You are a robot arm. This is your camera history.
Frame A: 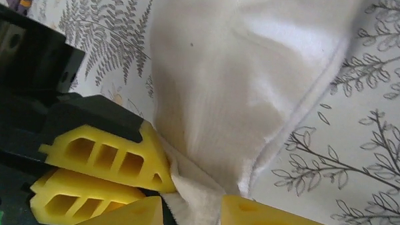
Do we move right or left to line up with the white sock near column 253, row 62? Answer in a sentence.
Relative to the end effector, the white sock near column 253, row 62 falls on the right.
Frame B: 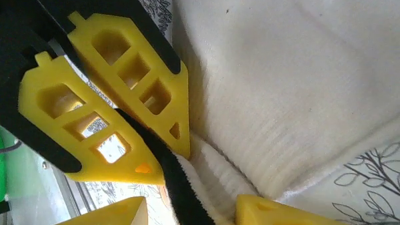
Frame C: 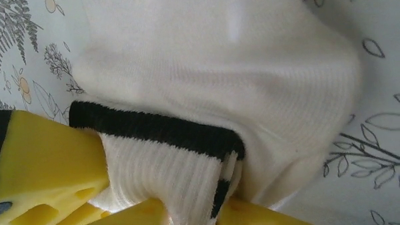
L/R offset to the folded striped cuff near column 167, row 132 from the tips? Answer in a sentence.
The lateral shift required before the jaws line up with the folded striped cuff near column 167, row 132 is 8 mm left.
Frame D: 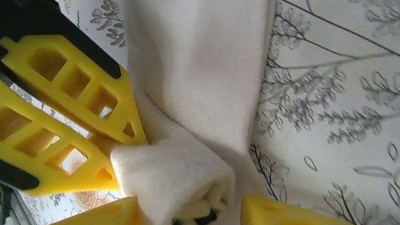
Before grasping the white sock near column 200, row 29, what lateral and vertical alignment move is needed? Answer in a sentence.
The planar move that aligns the end effector with the white sock near column 200, row 29 is 4 mm right and 55 mm up.
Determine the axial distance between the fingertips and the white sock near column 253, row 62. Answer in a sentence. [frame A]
Along the gripper's pointing direction, the white sock near column 253, row 62 lies ahead of the fingertips by 40 mm.
